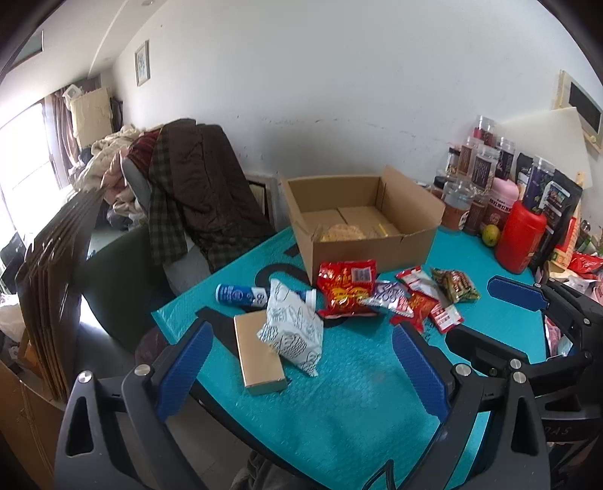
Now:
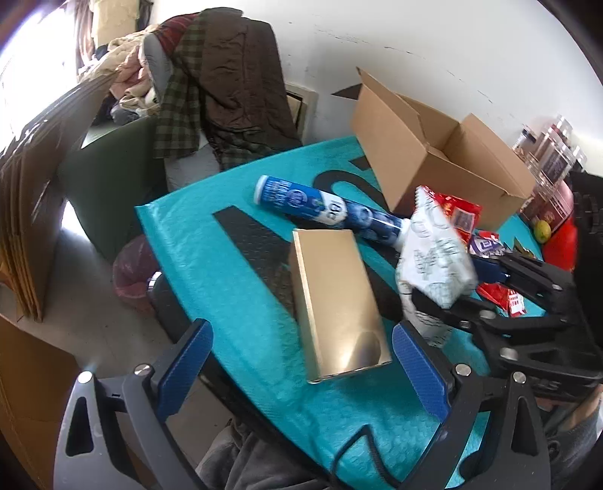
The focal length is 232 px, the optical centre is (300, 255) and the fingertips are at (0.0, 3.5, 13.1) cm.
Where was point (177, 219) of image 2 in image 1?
[176, 318]
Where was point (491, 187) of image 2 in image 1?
[383, 239]
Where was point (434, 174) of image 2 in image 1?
[330, 252]
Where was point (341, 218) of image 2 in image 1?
[265, 302]
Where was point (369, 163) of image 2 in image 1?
[298, 249]
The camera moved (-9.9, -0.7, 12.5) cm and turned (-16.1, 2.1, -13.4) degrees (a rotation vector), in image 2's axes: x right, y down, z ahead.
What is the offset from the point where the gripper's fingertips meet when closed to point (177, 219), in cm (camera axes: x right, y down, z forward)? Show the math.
Match in image 1: (176, 318)
Lens distortion: too large to triangulate
Depth by eye ~ 17.5 cm
Right of the camera ~ -10.4 cm
Down from the camera ~ -3.0 cm
Offset = (right, down, depth) - fingertips = (-10.4, -3.0, 17.5) - (0.0, 3.5, 13.1) = (-10.4, -6.5, 4.4) cm
Is that point where the fingertips would close? no
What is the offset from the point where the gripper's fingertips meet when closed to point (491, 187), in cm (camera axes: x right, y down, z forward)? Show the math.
Match in image 1: (383, 239)
Lens distortion: too large to triangulate
Depth by eye ~ 19.3 cm
Right of the camera ~ 22.2 cm
Down from the camera ~ -7.9 cm
Offset = (right, down, depth) - fingertips = (22.2, -7.9, 19.3) - (0.0, 3.5, 13.1) = (22.2, -11.4, 6.2) cm
Is that point where the fingertips would close? no
